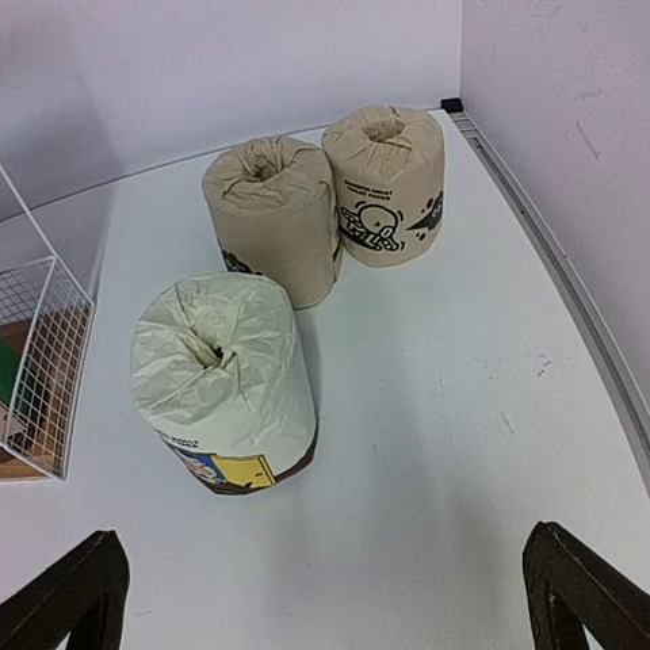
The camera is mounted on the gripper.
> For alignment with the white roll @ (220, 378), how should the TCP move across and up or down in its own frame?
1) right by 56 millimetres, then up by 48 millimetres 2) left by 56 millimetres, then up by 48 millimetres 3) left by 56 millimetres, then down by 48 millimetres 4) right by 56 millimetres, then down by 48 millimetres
3
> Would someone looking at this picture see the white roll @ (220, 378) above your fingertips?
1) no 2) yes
2
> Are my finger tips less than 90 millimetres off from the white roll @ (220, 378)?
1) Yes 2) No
2
